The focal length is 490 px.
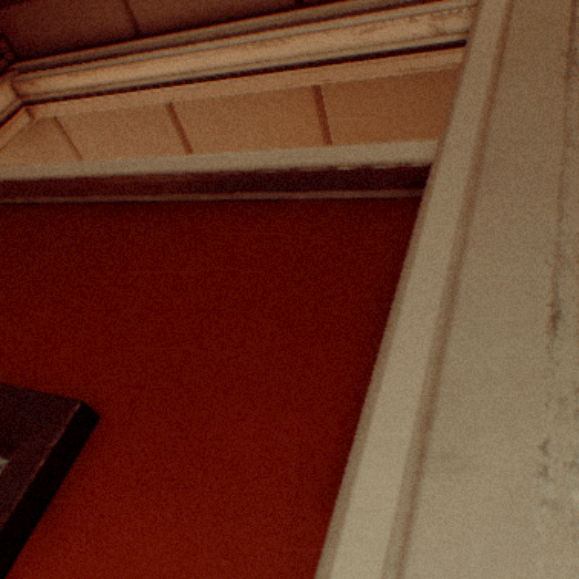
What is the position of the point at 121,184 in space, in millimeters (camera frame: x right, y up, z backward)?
(-368, 224, -1093)

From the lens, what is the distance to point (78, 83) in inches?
65.8

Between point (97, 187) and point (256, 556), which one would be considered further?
point (97, 187)

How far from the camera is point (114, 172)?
1098 millimetres

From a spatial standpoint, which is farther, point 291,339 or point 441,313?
point 291,339

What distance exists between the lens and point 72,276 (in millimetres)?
977

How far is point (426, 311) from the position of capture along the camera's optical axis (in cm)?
60

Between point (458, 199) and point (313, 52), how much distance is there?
82cm

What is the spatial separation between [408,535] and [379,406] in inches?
5.4

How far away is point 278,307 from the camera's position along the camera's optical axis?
77 cm

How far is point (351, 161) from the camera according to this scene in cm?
88

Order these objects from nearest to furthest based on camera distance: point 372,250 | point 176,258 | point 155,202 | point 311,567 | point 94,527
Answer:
point 311,567
point 94,527
point 372,250
point 176,258
point 155,202

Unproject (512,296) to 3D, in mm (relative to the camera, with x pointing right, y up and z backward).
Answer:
(258, -11, -580)

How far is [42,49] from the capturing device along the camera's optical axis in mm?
1758

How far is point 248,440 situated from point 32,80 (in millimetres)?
1648

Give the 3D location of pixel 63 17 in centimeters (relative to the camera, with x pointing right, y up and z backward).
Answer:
(-72, 85, -164)

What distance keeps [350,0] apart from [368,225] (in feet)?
2.60

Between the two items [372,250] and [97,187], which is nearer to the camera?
[372,250]

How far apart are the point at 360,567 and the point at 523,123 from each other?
70cm

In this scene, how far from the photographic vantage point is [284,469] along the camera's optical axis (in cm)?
58

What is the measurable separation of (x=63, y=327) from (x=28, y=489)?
346mm

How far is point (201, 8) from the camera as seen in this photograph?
148 cm

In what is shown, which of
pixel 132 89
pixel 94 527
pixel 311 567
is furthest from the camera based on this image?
pixel 132 89
